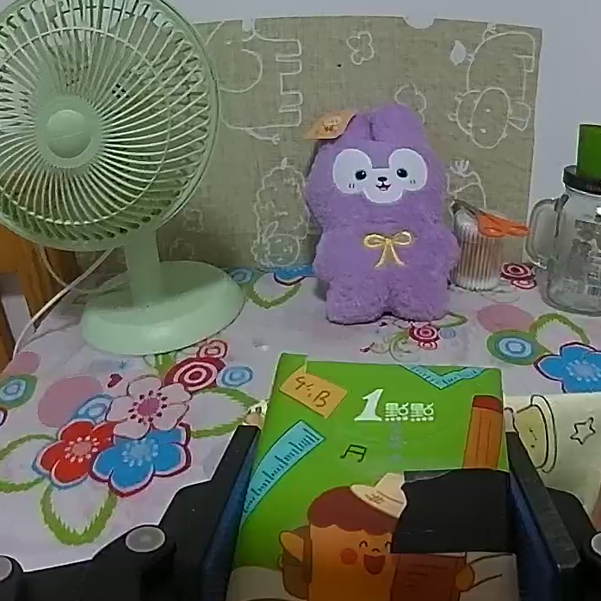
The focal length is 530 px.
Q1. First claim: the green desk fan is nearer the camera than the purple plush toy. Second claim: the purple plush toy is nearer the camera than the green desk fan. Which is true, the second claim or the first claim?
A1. The first claim

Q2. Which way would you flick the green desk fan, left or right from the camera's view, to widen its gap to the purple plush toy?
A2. Left

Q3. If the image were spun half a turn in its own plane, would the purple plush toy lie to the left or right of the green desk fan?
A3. Left

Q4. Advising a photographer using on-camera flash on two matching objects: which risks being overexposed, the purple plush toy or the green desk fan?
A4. The green desk fan

